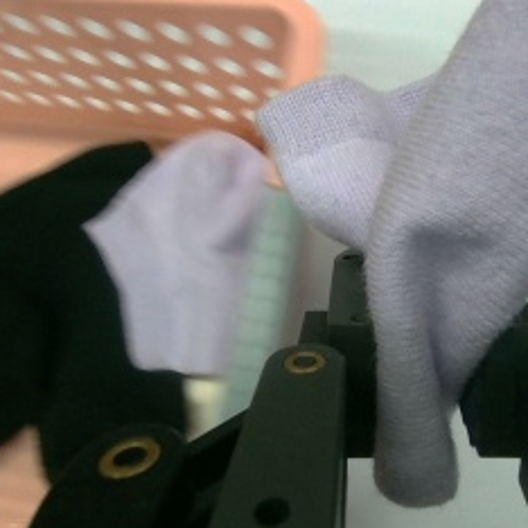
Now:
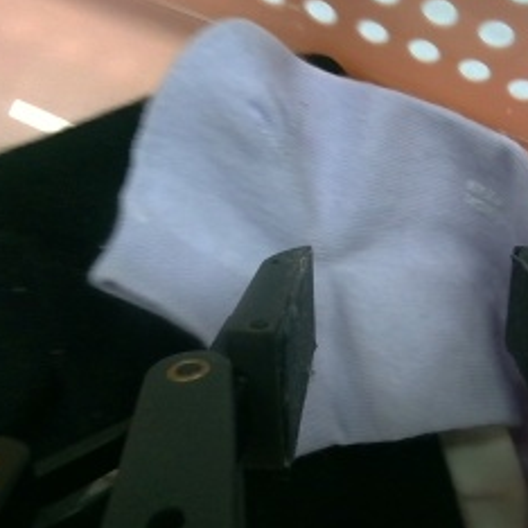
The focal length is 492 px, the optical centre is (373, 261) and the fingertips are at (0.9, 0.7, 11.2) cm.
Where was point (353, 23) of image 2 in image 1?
[146, 107]
